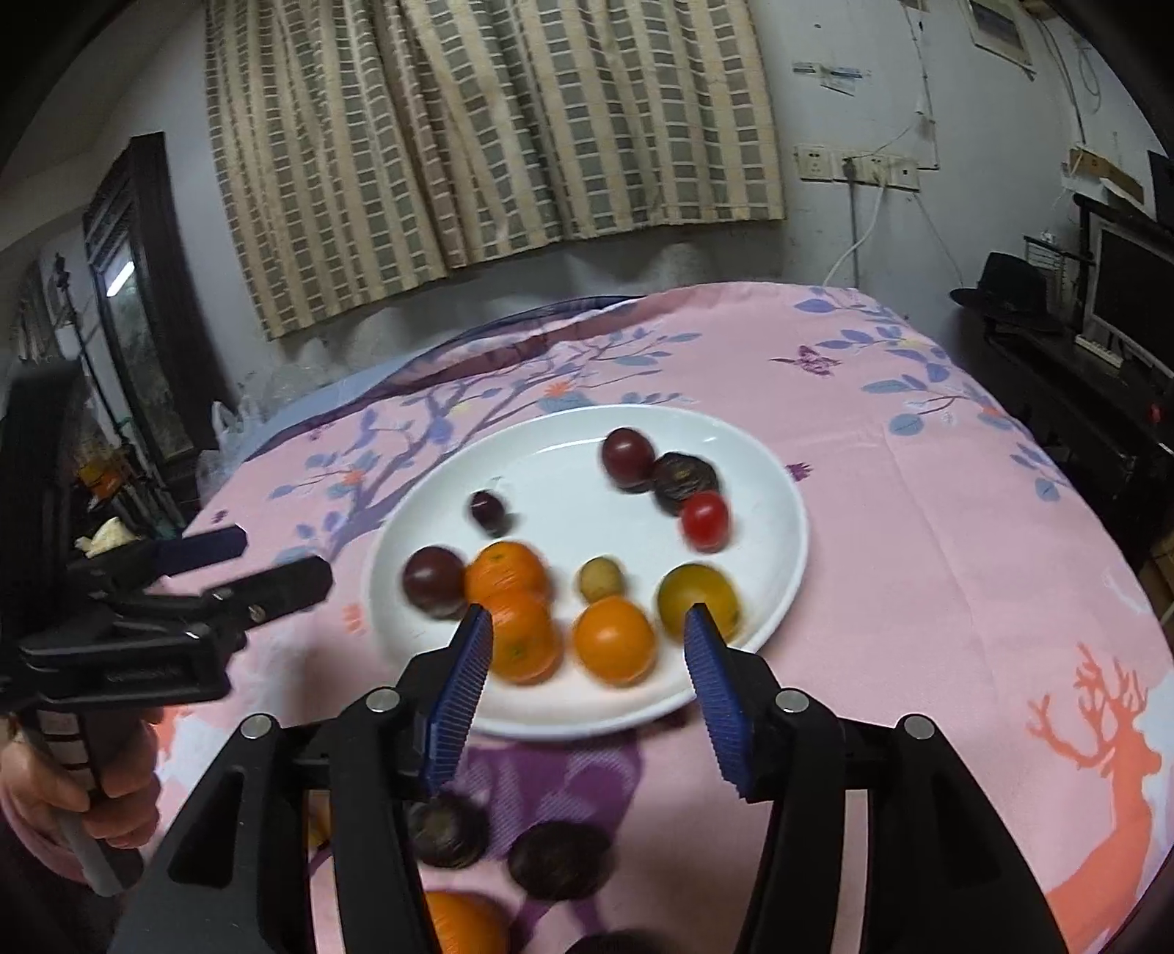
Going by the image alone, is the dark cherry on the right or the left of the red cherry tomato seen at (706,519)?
left

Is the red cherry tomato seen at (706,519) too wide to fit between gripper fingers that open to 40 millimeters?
no

